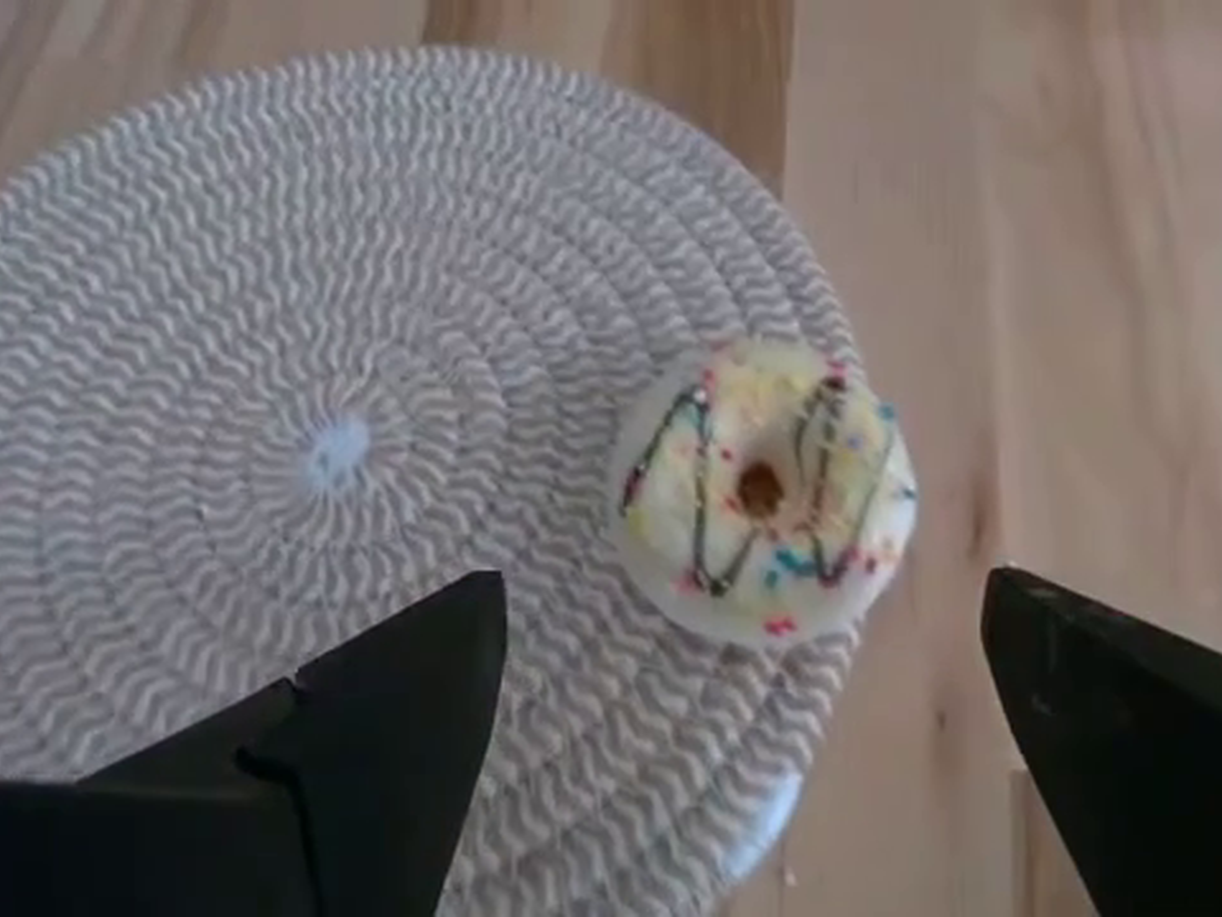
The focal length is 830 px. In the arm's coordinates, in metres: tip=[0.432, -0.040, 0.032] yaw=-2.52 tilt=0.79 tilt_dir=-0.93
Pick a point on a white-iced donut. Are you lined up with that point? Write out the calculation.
White-iced donut: at (767, 492)
Where the gripper would land if lowered straight down: (752, 628)
Error right in the picture ≈ 0.003 m
Error up in the picture ≈ 0.019 m
Picture right, in the arm's axes = (cos(yaw), sin(yaw)) = (cos(-2.52), sin(-2.52)) = (-0.813, -0.582)
Picture up, in the arm's axes = (-sin(yaw), cos(yaw)) = (0.582, -0.813)
Move = error right × picture right + error up × picture up = 0.003 × (-0.813, -0.582) + 0.019 × (0.582, -0.813) = (0.009, -0.017) m
New position = tip + move = (0.432, -0.040) + (0.009, -0.017) = (0.441, -0.057) m
Distance to move = √(0.009² + (-0.017)²) = 0.019 m
Lined up (within 0.02 m)? 0.019 < 0.02, so yes
